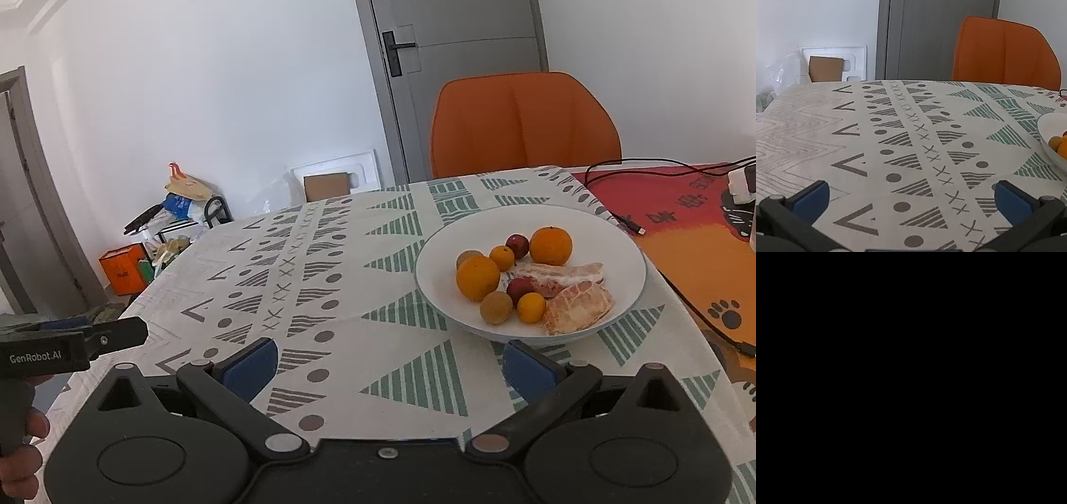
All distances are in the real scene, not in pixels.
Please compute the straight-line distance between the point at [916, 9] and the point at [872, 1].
about 1.0 ft
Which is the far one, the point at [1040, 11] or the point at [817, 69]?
the point at [817, 69]
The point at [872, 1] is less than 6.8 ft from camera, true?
yes
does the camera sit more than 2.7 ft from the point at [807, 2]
yes
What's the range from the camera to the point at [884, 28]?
about 5.3 ft
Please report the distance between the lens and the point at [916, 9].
about 5.2 ft
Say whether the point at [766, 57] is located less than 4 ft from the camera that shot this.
no
